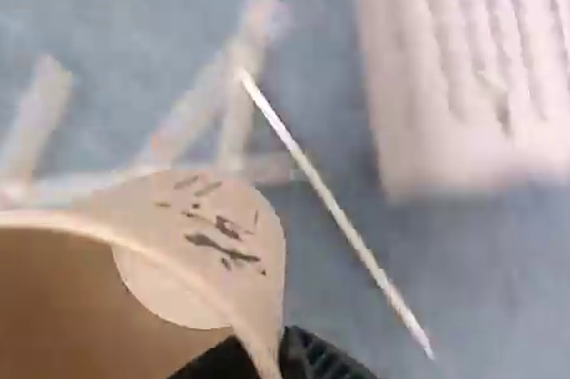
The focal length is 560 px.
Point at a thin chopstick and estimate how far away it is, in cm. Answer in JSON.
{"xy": [335, 217], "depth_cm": 31.9}
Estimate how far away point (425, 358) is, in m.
0.328
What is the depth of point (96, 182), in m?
0.283
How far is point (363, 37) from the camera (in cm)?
33.2
